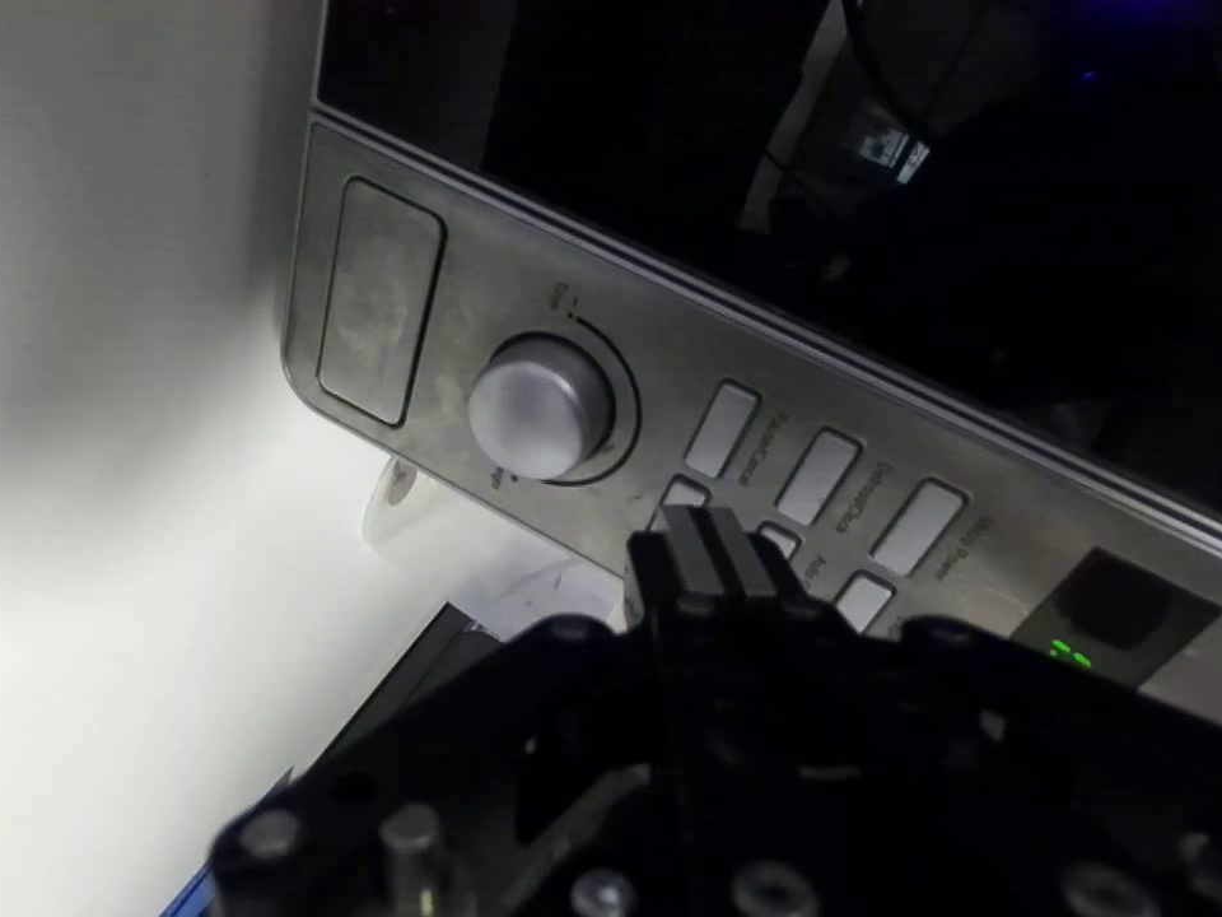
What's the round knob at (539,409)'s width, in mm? Just about 30 mm.
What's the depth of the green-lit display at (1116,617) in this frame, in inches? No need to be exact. Around 7 in.
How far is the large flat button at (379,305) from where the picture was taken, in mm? About 226 mm.
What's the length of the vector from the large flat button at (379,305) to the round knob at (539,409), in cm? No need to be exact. The distance is about 5 cm.
